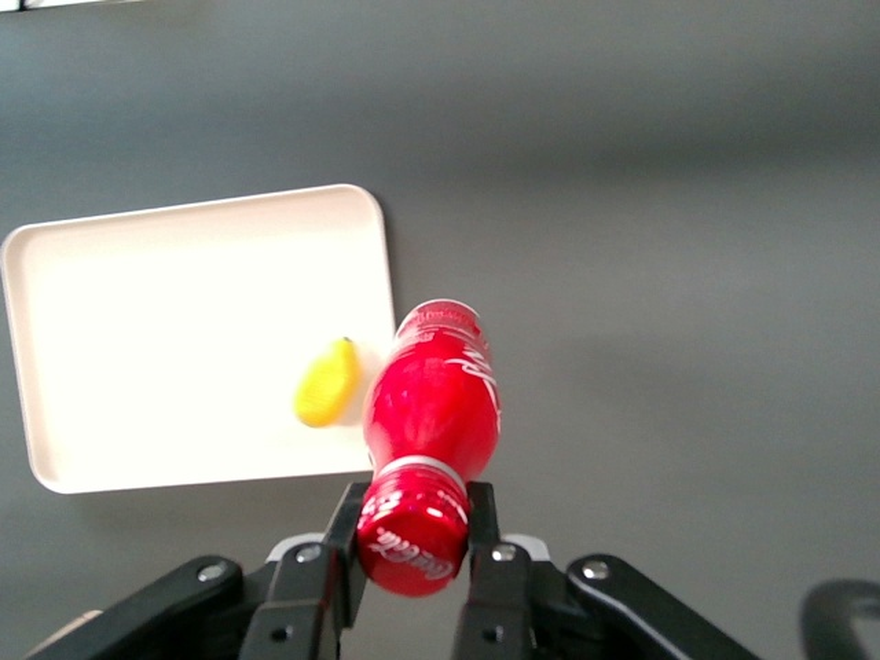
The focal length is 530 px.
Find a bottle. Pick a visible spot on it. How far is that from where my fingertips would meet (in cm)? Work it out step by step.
Where the fingertips would meet: at (412, 513), depth: about 15.5 cm
Bottle: at (433, 406), depth: about 15.9 cm
Ahead = object depth - fingertip depth = 15.9 - 15.5 = 0.4 cm
Right of the fingertips: about 0.6 cm
Down from the fingertips: about -3.1 cm
Total distance = sqrt(ahead^2 + right^2 + down^2) = sqrt(0.4^2 + 0.6^2 + (-3.1)^2) = 3.2 cm
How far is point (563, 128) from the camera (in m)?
0.48
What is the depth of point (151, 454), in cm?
51.5
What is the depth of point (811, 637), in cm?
48.3
